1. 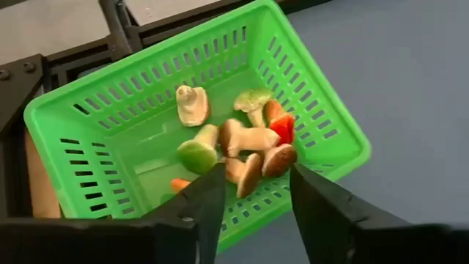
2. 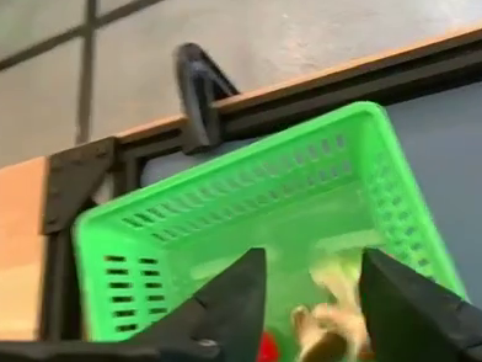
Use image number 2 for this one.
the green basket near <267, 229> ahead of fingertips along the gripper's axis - 11 cm.
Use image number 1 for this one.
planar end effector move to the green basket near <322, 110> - Right by 4 cm / up by 2 cm.
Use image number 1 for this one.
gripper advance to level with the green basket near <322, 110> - 4 cm.
